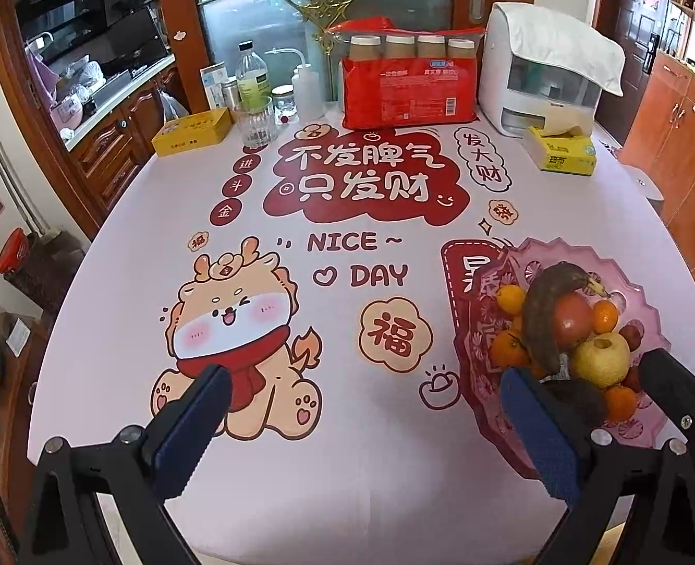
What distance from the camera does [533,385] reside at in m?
0.09

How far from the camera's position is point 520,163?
1.686 ft

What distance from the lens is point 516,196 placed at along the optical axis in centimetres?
46.2

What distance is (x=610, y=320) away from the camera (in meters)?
0.27

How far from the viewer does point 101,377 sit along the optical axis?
12.85 inches

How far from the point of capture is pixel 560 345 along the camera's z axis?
10.80 inches

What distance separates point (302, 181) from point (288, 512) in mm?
468

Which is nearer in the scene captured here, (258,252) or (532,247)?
(532,247)

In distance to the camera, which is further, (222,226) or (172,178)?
(172,178)

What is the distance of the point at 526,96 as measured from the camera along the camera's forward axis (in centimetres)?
46.9

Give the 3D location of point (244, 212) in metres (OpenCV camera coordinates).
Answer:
(-0.163, -0.109, 0.477)

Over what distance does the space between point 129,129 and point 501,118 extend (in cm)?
172.5

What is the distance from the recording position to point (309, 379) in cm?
32.1

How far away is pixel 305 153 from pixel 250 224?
195mm

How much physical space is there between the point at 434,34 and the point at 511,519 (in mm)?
756

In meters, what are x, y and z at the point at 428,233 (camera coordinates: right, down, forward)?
(0.111, -0.067, 0.424)

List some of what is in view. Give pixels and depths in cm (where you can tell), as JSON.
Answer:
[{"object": "plate", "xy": [636, 291], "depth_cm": 26.6}, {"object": "yellow tin", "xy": [190, 131], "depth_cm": 59.6}, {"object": "yellow tissue box", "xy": [563, 152], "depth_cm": 46.2}, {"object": "cloth", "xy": [561, 39], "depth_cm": 36.0}, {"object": "banana", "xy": [542, 313], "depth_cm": 25.1}, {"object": "glass", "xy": [255, 125]}]

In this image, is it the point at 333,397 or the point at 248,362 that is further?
the point at 248,362
